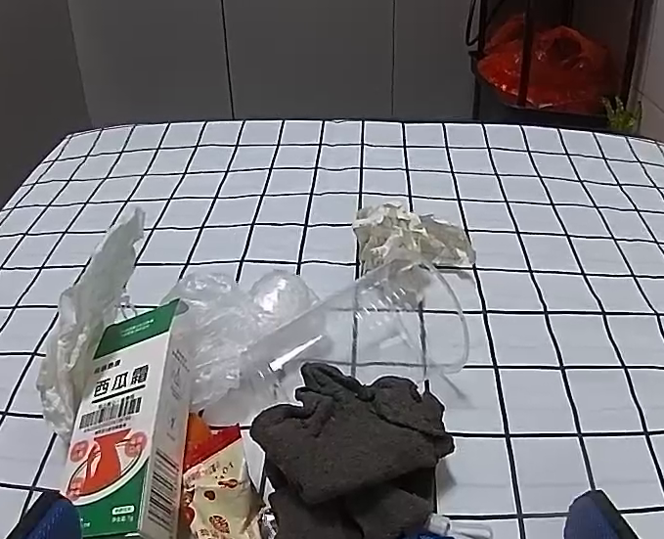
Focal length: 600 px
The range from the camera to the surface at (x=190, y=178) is 0.52m.
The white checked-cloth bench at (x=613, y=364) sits 0.32m from the camera.
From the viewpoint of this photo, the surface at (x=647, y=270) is 0.39m away.
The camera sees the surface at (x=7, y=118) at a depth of 0.96m.
